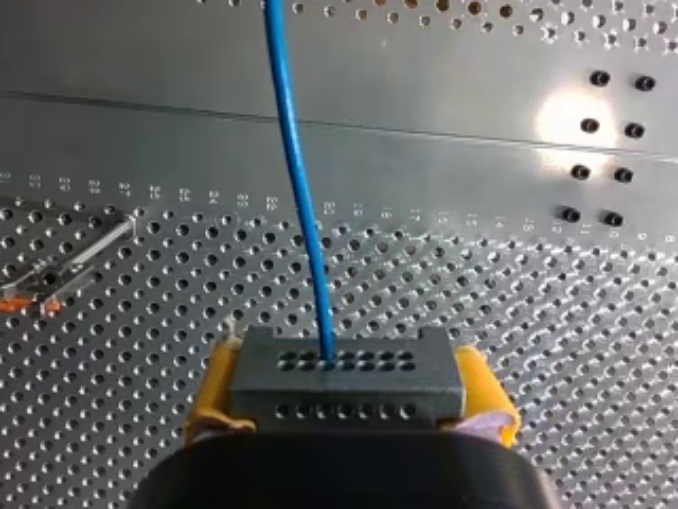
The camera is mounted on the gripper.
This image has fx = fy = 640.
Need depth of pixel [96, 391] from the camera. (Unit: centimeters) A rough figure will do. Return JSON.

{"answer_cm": 48}

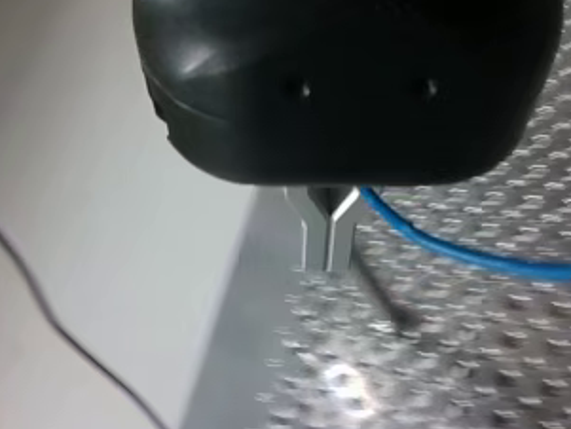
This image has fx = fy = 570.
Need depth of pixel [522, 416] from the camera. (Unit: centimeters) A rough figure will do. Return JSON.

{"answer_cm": 28}

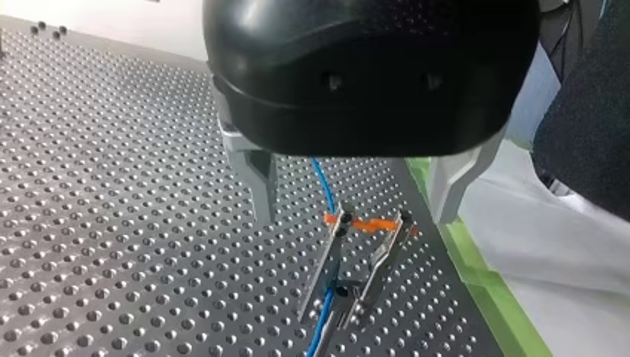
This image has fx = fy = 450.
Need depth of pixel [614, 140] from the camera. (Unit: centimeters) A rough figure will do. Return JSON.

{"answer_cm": 72}

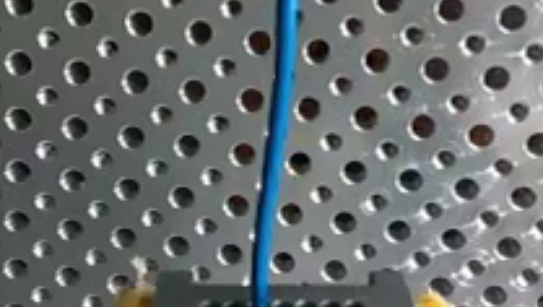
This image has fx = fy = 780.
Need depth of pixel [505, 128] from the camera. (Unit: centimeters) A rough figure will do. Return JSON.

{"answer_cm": 27}

